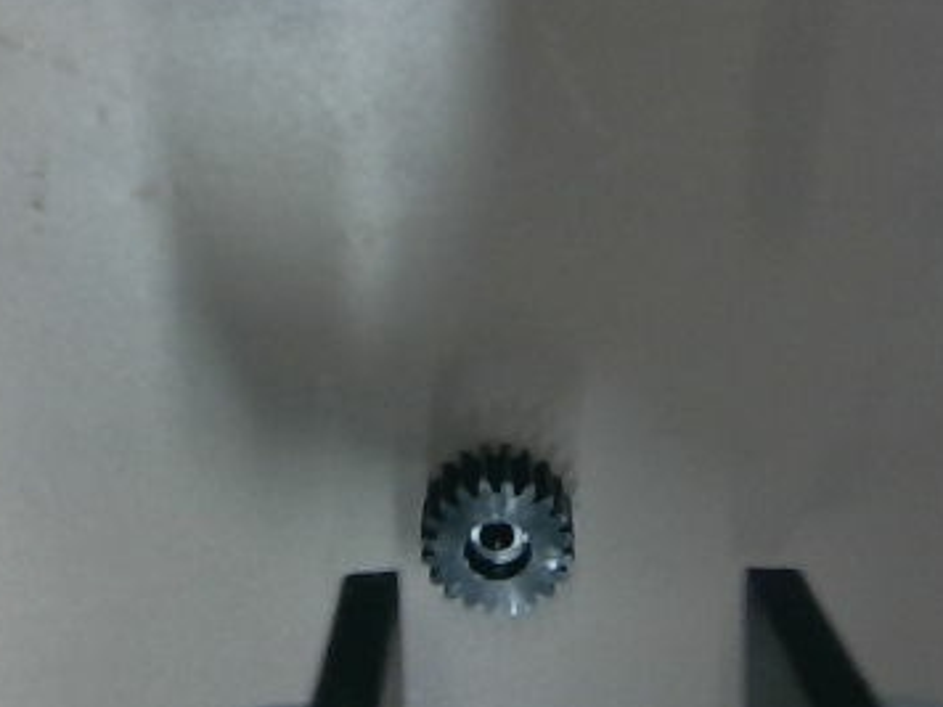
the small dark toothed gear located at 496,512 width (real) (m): 0.02
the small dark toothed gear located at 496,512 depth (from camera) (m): 0.17
